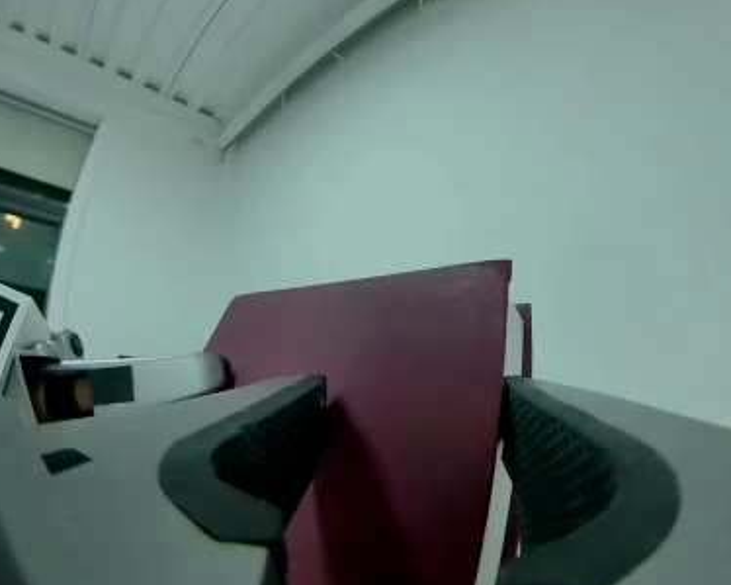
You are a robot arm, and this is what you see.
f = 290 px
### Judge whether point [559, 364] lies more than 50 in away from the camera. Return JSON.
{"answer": false}

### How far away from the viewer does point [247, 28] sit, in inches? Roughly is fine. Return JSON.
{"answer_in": 51}

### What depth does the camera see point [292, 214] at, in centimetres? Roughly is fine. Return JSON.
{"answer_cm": 152}

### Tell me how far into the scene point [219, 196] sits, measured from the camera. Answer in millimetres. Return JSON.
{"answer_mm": 2163}

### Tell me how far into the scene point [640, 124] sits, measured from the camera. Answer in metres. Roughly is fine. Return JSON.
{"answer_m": 0.48}

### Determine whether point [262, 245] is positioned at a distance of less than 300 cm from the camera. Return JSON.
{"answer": true}

